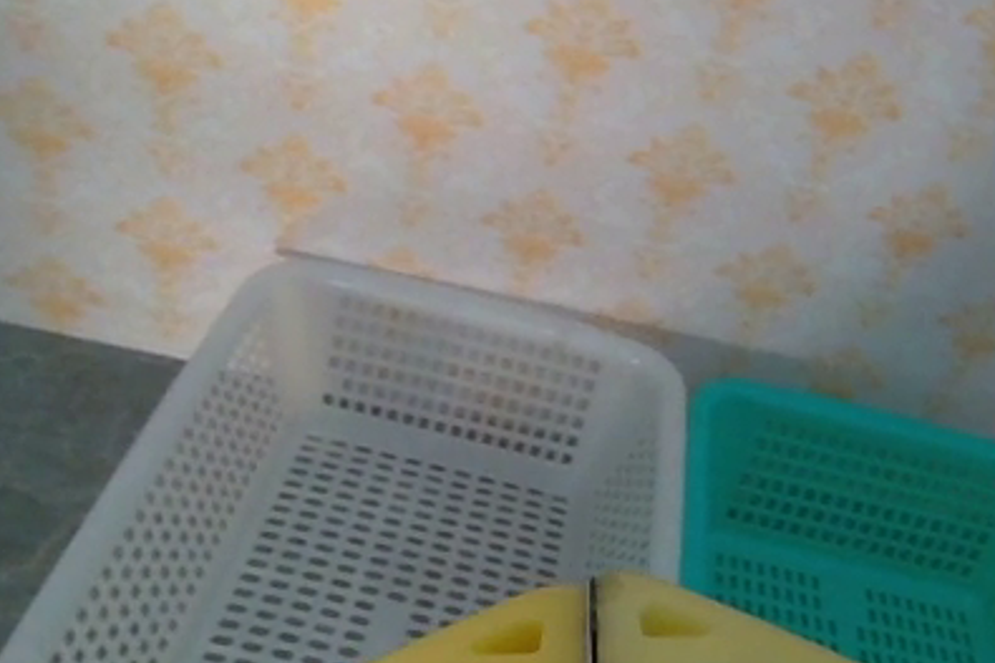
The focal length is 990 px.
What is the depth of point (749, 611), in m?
0.59
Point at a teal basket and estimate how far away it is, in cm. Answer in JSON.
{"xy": [953, 560], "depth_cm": 63.7}
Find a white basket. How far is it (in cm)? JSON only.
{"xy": [376, 457], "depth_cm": 61.5}
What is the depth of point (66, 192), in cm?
57.9
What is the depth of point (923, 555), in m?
0.64
